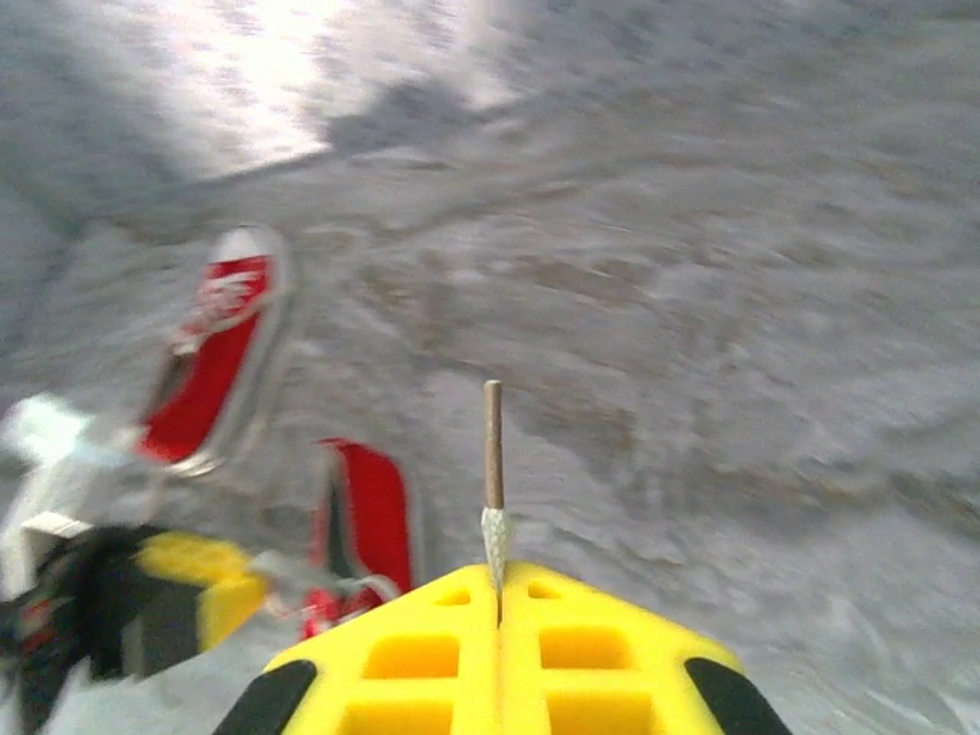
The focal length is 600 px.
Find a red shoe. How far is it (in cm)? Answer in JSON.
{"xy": [222, 351], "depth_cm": 50.1}
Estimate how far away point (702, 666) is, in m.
0.062
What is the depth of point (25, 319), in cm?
76.8
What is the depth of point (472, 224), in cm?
53.7
